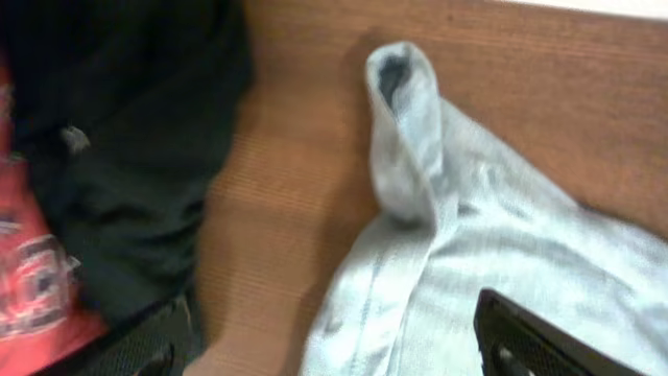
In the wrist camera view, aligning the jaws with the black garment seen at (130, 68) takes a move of 103 mm left and 52 mm up.
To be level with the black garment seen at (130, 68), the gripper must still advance 110 mm.
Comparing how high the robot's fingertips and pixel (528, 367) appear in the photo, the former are higher.
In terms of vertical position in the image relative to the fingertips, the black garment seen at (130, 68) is further up.
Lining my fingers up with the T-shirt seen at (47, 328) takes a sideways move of 143 mm left.
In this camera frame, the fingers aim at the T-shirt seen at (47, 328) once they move down.
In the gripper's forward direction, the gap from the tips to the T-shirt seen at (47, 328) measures 49 mm.
